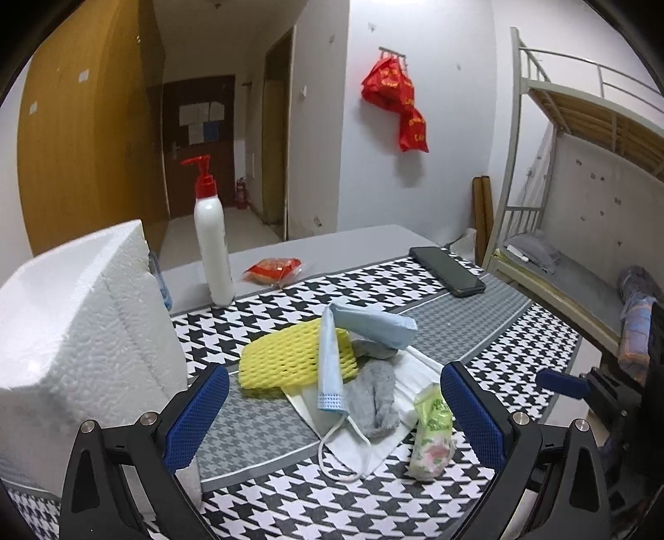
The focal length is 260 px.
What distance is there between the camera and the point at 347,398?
21.8 cm

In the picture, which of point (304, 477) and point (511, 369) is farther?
point (511, 369)

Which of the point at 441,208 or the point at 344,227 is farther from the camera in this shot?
the point at 441,208

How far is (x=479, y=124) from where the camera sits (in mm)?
1568

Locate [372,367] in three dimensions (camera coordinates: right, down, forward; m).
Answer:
(0.037, 0.075, 0.237)

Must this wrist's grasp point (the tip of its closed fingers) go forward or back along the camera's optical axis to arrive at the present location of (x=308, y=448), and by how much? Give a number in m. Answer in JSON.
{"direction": "forward", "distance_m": 0.049}

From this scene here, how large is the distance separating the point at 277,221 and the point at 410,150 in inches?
71.71

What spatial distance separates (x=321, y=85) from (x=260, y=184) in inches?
65.32

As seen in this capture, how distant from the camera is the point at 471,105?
56.05 inches

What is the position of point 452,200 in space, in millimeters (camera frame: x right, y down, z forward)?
(956, -718, 1830)

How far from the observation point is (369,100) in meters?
1.08

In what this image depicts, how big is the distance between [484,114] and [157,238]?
330.6cm

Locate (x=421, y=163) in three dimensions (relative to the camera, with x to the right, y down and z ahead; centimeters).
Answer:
(58.5, -84.2, 149.8)

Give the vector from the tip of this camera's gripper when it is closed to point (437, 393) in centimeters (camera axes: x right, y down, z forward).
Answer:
(8.1, 4.8, 4.7)

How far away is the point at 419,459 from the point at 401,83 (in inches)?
60.06

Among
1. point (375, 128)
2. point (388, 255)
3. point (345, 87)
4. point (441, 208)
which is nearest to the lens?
point (388, 255)

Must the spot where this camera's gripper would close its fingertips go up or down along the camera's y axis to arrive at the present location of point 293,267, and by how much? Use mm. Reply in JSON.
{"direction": "up", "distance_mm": 68}

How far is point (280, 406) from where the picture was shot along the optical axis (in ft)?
0.70

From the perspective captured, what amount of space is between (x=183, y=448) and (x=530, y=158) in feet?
8.26

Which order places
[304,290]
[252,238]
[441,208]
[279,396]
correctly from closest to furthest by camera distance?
[279,396]
[304,290]
[441,208]
[252,238]

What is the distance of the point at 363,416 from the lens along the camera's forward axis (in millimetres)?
199

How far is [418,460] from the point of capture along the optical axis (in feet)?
0.48

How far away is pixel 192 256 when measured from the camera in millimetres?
2124

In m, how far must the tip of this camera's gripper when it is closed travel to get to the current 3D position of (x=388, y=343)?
0.13

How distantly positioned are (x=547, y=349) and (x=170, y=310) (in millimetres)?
556

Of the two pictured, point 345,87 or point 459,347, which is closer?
point 459,347

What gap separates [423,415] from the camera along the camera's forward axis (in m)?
0.17
